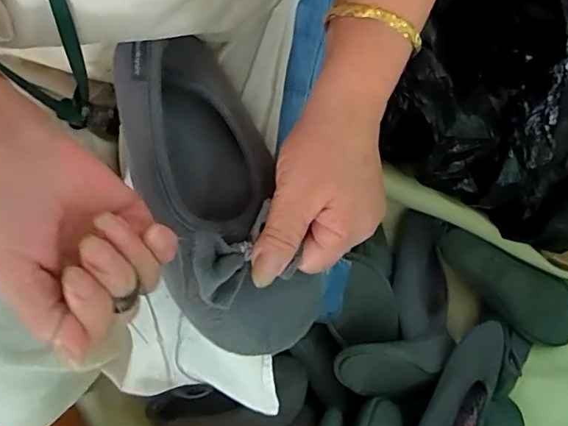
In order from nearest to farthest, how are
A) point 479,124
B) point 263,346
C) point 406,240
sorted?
point 263,346 < point 479,124 < point 406,240

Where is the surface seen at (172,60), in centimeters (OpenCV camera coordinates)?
(-7.5, -10.3, 33.6)

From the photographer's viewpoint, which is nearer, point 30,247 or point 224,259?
point 30,247

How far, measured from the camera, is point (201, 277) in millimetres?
293

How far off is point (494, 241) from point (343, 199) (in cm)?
53.1

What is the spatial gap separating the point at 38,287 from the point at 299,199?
13.7cm

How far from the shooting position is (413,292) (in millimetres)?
762

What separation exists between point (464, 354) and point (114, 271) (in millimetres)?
593

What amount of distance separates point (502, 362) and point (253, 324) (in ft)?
1.791

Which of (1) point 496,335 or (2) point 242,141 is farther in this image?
(1) point 496,335

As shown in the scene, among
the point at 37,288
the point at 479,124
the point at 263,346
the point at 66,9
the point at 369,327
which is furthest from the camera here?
the point at 369,327

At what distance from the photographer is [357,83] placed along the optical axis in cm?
27.9

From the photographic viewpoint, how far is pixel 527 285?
2.485ft

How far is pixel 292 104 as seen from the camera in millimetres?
397

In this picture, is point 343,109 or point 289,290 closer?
point 343,109

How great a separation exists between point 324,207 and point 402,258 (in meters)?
0.520

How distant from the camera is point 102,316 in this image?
0.249m

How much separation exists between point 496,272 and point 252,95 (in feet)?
1.759

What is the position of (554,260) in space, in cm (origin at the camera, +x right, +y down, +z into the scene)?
(38.3, 6.6, 72.8)

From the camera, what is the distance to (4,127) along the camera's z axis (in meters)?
0.254

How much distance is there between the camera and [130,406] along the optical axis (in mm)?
780

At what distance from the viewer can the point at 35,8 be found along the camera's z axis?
26.7cm

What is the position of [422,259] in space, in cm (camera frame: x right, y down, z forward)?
(21.0, 6.9, 77.6)
